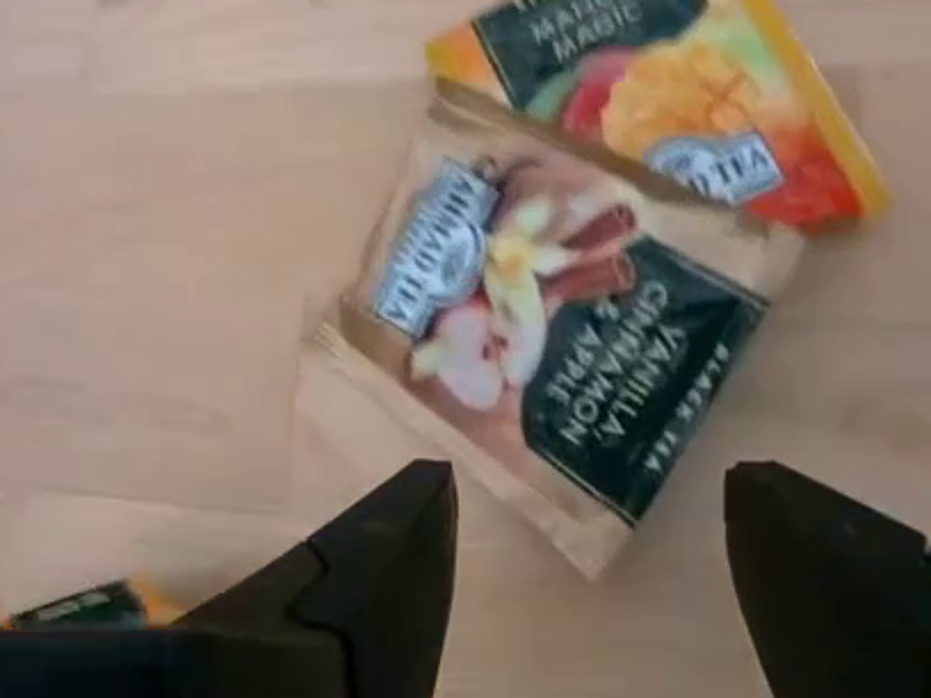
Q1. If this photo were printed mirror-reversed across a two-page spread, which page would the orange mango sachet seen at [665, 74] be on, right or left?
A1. left

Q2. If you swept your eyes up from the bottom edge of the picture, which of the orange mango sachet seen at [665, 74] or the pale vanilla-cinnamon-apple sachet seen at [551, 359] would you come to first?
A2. the pale vanilla-cinnamon-apple sachet

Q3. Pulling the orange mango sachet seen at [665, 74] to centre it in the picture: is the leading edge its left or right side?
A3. left

